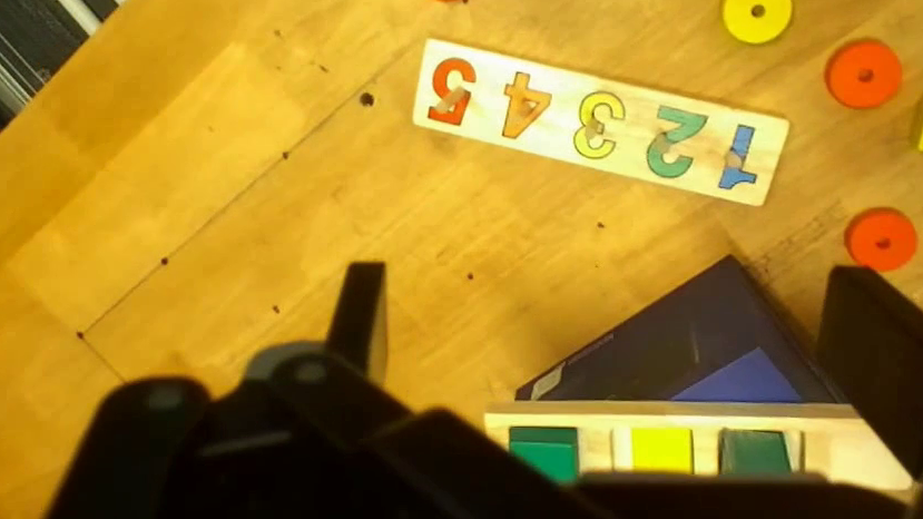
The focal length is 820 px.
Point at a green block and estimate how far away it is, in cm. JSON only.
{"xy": [750, 449], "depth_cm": 38.2}
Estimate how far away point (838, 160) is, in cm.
47.4
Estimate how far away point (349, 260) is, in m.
0.552
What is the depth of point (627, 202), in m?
0.504
